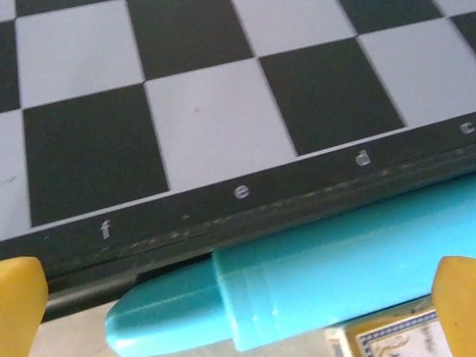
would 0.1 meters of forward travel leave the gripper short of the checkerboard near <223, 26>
No.
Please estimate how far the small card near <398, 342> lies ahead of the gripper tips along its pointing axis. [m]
0.009 meters.
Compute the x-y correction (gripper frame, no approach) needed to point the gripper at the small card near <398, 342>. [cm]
Right by 4.9 centimeters; down by 3.6 centimeters.
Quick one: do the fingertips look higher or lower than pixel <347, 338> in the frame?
Higher.
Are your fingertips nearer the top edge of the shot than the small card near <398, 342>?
Yes.
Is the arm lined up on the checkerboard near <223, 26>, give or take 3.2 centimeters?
No.
